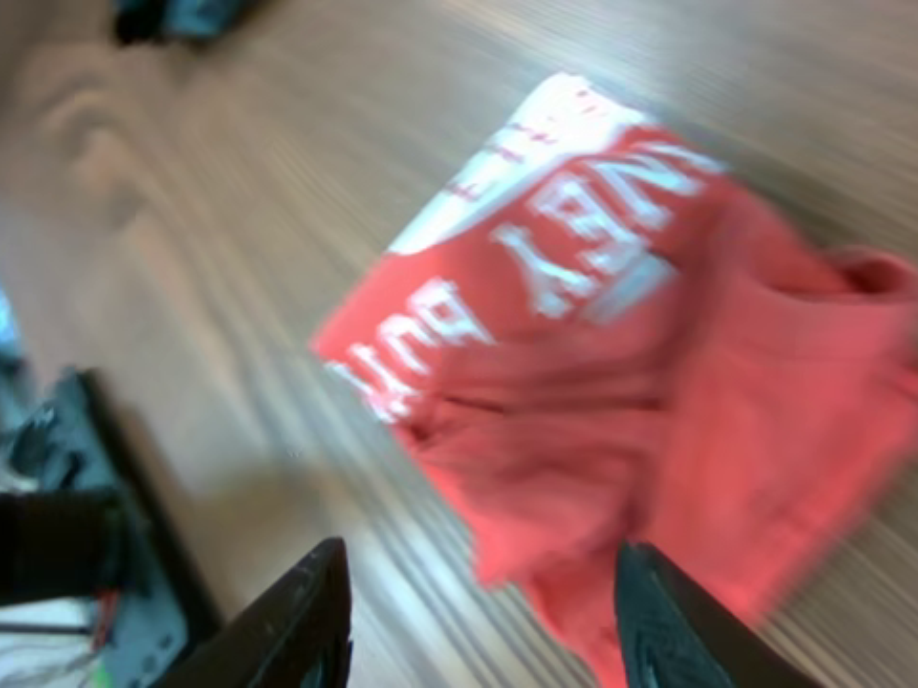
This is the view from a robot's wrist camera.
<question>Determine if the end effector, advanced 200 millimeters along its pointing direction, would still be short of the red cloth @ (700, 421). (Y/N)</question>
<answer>N</answer>
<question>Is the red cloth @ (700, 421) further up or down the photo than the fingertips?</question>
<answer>In the photo, the red cloth @ (700, 421) appears further up.</answer>
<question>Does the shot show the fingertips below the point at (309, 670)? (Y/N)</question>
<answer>N.</answer>
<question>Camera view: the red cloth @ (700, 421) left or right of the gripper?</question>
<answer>To line up with the red cloth @ (700, 421), the gripper must shift right.</answer>
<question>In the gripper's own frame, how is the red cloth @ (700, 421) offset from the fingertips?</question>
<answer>The TCP reaches the red cloth @ (700, 421) after a tool-frame translation of 71 millimeters to the right, 45 millimeters down and 116 millimeters forward.</answer>
